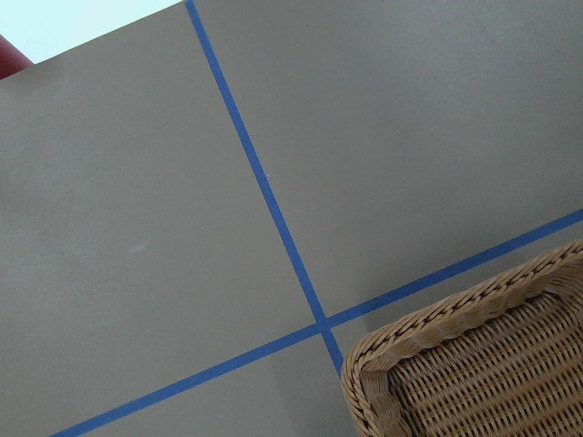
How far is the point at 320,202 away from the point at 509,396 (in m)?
0.236

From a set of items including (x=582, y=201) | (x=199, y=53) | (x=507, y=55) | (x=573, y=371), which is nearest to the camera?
(x=573, y=371)

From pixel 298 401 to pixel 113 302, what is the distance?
0.205 meters

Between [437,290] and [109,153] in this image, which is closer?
[437,290]

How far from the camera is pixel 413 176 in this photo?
422 mm

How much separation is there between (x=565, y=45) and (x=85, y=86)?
0.525 m

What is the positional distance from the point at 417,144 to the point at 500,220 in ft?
0.356

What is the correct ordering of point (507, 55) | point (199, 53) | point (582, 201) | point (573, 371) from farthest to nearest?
point (199, 53)
point (507, 55)
point (582, 201)
point (573, 371)

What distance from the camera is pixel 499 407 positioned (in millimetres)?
349

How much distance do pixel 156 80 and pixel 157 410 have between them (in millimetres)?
347

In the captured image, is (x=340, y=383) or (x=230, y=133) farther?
(x=230, y=133)

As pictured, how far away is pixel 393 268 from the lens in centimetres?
40.2

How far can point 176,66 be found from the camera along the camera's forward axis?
1.573 feet

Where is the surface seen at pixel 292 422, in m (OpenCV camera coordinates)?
(0.001, 0.182, 0.379)

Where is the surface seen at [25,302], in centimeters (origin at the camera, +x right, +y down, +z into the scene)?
(-27.2, 8.5, 43.2)

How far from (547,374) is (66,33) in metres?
0.748

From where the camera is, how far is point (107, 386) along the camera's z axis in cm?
40.4

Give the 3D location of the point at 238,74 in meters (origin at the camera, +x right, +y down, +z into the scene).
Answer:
(-0.059, -0.162, 0.469)

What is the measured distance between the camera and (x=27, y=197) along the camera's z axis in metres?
0.460

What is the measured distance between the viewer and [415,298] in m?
0.394

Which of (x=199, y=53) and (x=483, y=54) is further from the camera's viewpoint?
(x=199, y=53)

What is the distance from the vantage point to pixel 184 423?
1.276 ft

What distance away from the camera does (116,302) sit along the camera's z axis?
1.386 feet
